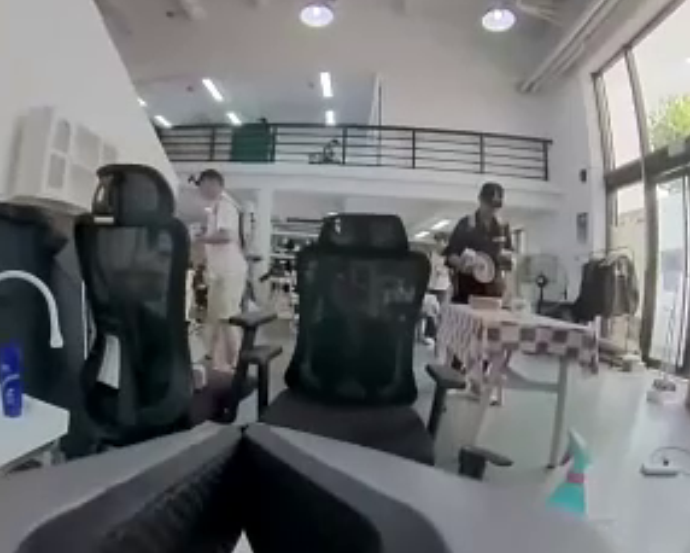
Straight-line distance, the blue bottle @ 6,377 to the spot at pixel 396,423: 111 cm.
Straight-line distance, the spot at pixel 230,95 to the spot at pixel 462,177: 474 cm.
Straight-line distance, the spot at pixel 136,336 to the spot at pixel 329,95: 706 cm.
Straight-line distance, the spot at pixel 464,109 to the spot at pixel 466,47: 128 cm.
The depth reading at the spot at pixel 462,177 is 632 cm.
